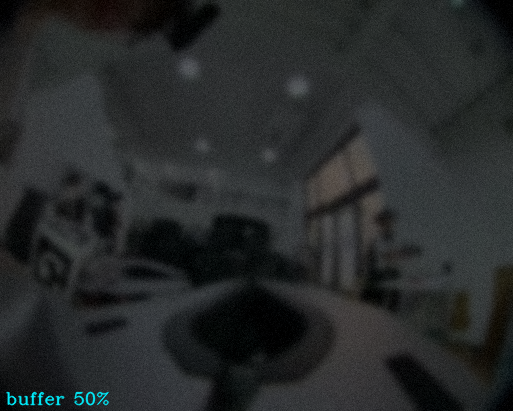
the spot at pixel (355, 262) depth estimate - 2.7m.
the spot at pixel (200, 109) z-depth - 4.2m.
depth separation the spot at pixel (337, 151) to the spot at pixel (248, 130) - 1.0m.
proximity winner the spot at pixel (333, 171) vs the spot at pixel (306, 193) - The spot at pixel (333, 171).
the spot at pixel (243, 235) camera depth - 0.6m.
